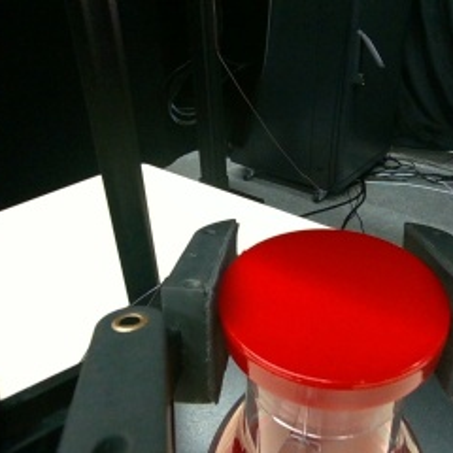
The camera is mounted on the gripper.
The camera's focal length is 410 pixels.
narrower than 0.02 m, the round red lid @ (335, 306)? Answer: No
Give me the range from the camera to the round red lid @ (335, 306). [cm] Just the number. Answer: 7.5
